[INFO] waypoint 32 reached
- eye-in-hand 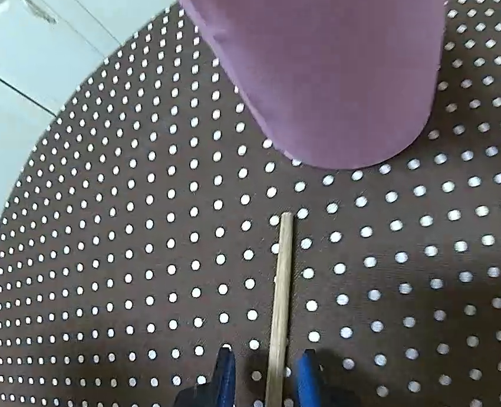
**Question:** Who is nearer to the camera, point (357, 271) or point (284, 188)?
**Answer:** Point (357, 271).

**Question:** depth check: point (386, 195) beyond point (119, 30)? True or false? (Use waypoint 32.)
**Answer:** False.

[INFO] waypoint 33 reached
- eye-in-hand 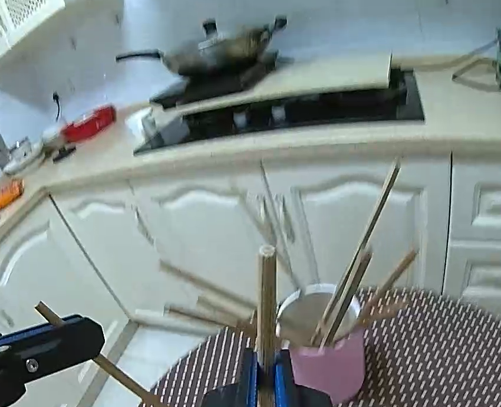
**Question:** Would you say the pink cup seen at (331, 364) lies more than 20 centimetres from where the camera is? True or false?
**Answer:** True.

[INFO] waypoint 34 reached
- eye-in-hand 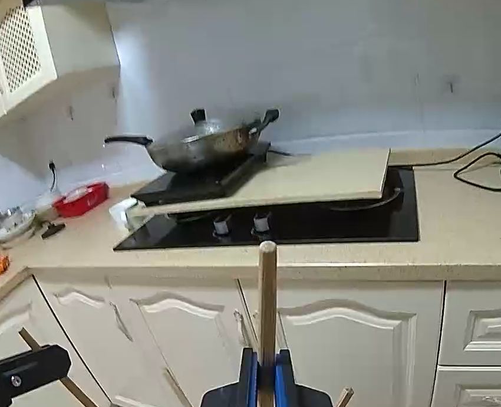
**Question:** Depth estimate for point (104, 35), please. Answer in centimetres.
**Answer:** 119.5 centimetres.

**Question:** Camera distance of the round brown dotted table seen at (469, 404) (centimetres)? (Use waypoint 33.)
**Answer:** 28.3 centimetres.

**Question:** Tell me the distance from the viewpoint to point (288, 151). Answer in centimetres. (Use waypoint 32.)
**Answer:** 14.8 centimetres.

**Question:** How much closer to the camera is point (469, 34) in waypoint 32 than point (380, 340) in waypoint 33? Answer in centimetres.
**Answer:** 24.1 centimetres.

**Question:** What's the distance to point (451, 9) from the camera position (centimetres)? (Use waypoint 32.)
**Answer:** 15.8 centimetres.

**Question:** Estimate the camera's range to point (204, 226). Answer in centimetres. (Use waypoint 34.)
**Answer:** 91.4 centimetres.

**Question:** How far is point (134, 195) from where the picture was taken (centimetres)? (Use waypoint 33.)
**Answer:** 99.4 centimetres.

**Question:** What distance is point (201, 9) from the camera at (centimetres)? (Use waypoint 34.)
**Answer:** 109.2 centimetres.

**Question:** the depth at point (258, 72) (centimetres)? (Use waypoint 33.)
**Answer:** 93.8 centimetres.

